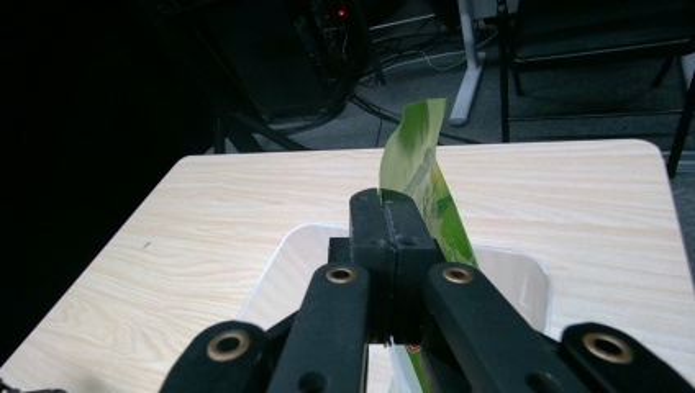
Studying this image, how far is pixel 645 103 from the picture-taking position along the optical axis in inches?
48.04

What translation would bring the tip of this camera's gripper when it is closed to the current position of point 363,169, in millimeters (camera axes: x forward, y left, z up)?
(415, -15, 46)

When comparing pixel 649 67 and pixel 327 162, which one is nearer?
pixel 327 162

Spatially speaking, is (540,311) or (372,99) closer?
(540,311)

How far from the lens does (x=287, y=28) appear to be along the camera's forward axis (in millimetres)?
1548

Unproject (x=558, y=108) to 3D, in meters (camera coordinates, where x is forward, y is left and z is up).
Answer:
(1.349, -0.805, 0.333)

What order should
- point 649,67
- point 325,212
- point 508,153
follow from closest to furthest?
point 508,153 → point 325,212 → point 649,67

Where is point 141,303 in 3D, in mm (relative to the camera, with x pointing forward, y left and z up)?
(505, 292, -154)

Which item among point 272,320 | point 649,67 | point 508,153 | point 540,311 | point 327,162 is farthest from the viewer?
point 649,67

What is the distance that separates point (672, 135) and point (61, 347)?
1.605 m

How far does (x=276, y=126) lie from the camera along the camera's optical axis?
1935 mm

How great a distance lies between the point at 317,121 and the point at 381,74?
0.411 metres

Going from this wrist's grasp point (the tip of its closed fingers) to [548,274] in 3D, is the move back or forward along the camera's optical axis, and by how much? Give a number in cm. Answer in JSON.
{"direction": "forward", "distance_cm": 13.5}

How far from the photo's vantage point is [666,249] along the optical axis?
31.0 centimetres

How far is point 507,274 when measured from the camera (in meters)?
0.279

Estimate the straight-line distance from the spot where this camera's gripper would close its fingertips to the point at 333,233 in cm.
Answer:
23.8

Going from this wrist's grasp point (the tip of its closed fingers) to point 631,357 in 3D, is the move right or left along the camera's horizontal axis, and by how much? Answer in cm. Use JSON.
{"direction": "right", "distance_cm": 3.4}

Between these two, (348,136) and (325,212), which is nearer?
(325,212)

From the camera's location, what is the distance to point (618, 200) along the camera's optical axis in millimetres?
355

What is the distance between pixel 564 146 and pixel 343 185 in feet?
0.937

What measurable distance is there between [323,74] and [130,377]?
1.628m

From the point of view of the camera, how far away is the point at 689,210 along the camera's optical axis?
0.931 m

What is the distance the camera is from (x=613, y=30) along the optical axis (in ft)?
2.839

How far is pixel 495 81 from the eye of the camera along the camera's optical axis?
1.585 metres

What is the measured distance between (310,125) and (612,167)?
159.0 cm

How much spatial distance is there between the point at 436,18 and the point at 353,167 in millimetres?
1926

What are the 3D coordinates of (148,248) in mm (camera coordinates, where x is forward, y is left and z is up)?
(590, 330, -87)
